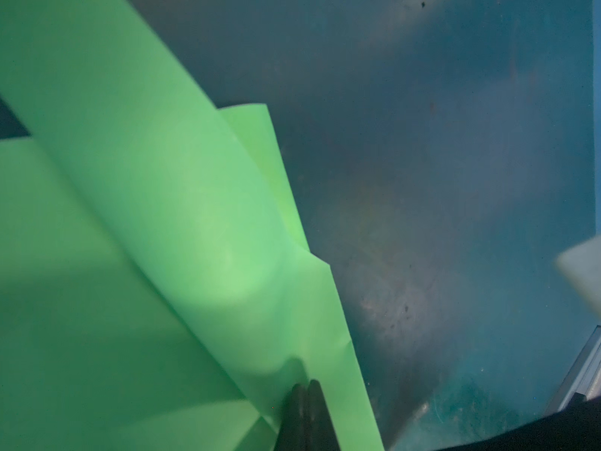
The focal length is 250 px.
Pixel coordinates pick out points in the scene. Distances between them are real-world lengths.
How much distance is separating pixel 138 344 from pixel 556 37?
0.435 m

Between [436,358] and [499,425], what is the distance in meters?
0.117

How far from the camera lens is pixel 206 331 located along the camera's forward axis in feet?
0.250

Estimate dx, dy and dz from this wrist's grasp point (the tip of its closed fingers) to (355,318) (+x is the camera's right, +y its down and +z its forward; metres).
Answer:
(0.024, -0.016, 0.020)

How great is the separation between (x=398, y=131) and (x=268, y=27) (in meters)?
0.075

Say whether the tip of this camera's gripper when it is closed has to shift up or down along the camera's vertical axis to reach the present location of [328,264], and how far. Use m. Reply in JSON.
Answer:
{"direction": "up", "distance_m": 0.040}

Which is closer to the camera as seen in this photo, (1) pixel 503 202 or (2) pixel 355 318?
(2) pixel 355 318

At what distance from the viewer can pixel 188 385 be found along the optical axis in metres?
0.074

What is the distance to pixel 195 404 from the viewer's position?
0.247 ft

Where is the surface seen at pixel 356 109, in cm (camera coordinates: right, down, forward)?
(2.5, -4.8, 11.4)

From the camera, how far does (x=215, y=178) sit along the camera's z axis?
0.075 m

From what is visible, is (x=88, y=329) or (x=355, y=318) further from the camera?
(x=355, y=318)

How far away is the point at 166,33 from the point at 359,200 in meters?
0.086

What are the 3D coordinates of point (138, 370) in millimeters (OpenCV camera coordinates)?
(-44, 37, 68)

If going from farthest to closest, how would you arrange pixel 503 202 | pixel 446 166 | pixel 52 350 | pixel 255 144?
pixel 503 202 → pixel 446 166 → pixel 255 144 → pixel 52 350

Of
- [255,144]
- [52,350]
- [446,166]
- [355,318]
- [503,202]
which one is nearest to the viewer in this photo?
[52,350]

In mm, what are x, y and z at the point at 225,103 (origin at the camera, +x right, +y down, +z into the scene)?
(-24, -36, 84)

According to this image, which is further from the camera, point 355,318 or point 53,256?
point 355,318

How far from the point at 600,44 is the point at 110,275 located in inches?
25.38

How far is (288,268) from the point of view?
90 mm

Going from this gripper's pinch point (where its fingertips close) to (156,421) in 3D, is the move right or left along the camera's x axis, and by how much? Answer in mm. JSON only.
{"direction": "left", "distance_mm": 42}

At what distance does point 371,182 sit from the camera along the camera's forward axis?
11.8 cm

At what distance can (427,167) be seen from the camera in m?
0.143

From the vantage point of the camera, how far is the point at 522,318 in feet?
0.708

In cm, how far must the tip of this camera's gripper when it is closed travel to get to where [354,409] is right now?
3.5

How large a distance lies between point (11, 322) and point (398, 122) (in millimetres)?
153

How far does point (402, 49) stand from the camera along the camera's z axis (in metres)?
0.133
